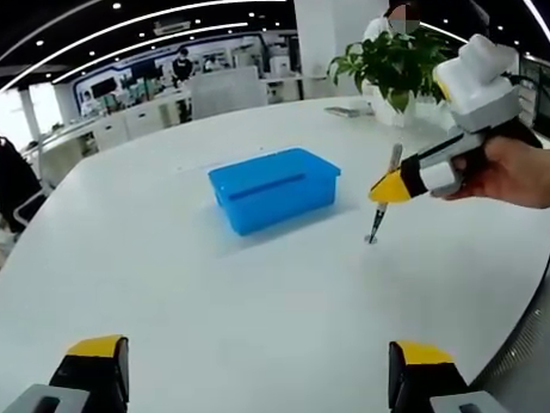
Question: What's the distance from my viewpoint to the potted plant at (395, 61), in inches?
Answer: 21.4

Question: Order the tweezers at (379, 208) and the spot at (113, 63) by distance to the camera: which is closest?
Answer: tweezers at (379, 208)

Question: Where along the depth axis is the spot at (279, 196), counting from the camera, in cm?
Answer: 32.3

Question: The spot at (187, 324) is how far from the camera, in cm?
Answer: 22.2

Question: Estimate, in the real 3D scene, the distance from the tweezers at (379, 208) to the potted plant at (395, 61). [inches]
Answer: 20.8

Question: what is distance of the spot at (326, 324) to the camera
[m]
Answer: 0.213

